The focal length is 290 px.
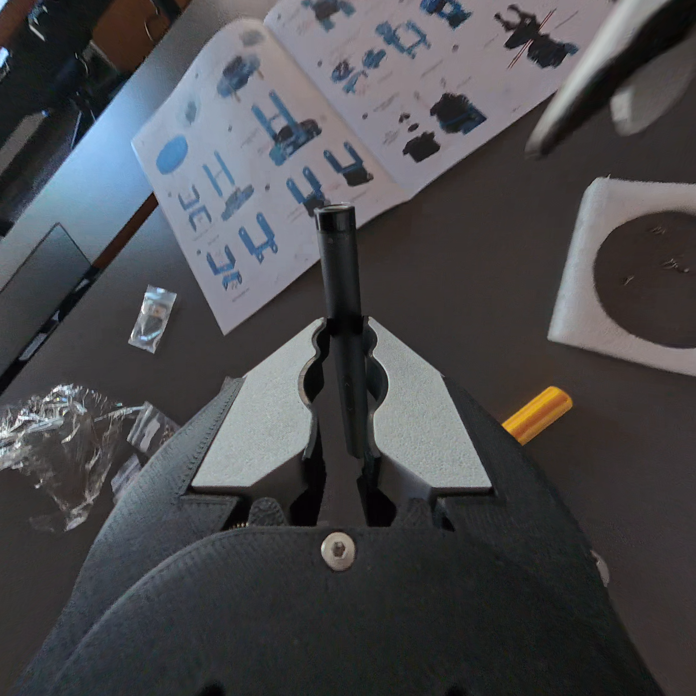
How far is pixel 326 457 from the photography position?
0.234 metres

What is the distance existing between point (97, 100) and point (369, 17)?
237.2cm

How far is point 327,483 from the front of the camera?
0.757 feet

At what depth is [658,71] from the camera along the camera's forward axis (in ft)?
0.356

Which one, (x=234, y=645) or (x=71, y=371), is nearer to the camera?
(x=234, y=645)

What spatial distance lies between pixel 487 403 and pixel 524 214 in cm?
14.7

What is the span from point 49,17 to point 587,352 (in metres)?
1.355

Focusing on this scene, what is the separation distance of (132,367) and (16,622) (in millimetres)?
270

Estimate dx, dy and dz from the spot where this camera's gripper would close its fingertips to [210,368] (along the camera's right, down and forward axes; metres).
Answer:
(-0.128, 0.034, 0.122)

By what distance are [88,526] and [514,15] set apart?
0.601m

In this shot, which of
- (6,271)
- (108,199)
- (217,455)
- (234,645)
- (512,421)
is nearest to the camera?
(234,645)

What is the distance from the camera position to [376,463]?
2.82 inches

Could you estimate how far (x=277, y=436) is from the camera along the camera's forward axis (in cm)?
7.5

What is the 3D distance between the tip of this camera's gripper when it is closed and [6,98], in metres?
1.243

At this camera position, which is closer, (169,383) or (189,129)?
(169,383)

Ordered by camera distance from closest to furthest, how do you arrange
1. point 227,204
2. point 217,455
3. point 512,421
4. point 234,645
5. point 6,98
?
point 234,645, point 217,455, point 512,421, point 227,204, point 6,98

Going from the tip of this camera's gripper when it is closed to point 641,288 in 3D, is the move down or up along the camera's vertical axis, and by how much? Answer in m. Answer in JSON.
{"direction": "up", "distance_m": 0.026}

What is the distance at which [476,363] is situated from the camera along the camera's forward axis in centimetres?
21.7

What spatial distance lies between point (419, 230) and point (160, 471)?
0.786 ft

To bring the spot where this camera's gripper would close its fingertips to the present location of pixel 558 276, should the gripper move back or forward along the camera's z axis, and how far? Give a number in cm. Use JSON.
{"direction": "forward", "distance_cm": 5.8}

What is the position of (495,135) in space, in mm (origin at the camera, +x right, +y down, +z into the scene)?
(120, -173, 238)

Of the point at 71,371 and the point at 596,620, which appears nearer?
the point at 596,620

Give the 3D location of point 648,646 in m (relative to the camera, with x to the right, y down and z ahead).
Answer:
(0.174, 0.173, 0.169)

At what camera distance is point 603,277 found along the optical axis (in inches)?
8.02

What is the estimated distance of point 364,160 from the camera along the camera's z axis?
26.0 cm

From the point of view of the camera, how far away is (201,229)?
0.301 metres

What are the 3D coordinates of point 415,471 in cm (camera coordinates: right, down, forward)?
(1.6, 2.8, 6.7)
